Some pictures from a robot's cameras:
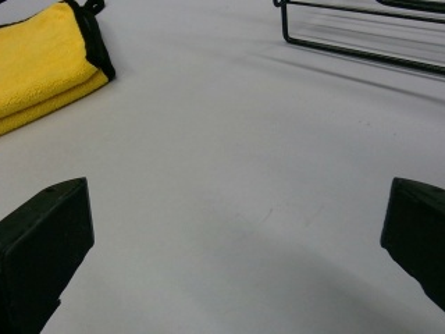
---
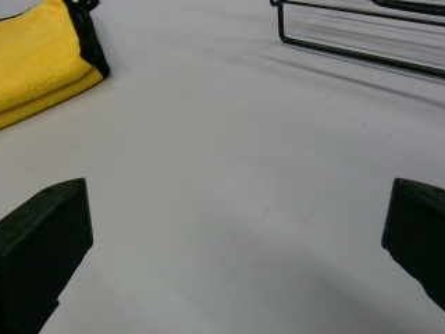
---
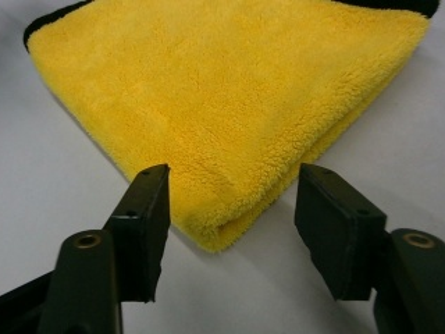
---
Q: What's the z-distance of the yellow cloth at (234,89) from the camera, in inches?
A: 5.7 inches
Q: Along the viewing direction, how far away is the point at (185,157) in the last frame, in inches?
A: 5.2 inches
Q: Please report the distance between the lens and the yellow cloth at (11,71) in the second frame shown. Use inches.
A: 10.5 inches
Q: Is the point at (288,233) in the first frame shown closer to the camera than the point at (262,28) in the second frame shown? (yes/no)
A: Yes
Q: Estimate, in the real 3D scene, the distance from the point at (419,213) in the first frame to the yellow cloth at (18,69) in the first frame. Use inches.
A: 13.3 inches
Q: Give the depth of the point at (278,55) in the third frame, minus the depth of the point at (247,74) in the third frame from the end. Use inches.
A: -3.3 inches
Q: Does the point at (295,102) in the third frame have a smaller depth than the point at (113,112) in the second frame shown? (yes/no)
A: Yes
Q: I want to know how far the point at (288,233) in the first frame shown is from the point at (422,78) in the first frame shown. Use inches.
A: 5.4 inches
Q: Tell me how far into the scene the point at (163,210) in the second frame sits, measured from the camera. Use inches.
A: 6.5 inches
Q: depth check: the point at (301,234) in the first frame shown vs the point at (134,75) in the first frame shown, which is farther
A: The point at (134,75) in the first frame shown
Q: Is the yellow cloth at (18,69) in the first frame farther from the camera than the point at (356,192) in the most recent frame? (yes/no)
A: Yes
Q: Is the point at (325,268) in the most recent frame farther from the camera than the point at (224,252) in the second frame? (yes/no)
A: No
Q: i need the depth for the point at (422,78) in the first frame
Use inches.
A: 7.7 inches
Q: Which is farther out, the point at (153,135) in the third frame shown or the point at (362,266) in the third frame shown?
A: The point at (153,135) in the third frame shown
